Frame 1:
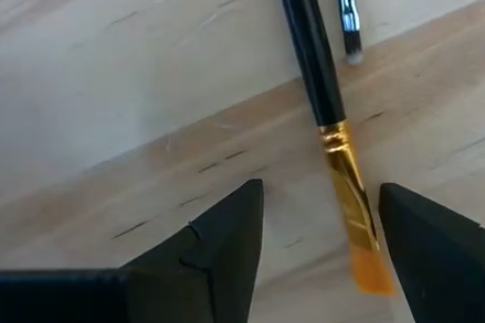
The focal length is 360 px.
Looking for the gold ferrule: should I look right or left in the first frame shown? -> right
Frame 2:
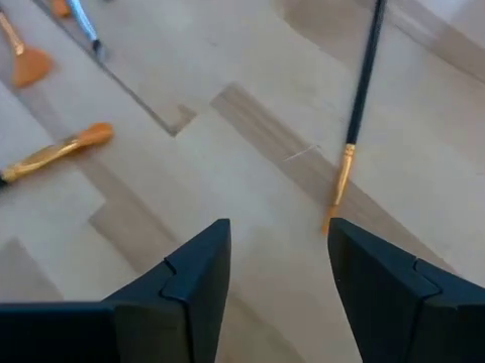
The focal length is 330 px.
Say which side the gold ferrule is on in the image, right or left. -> left
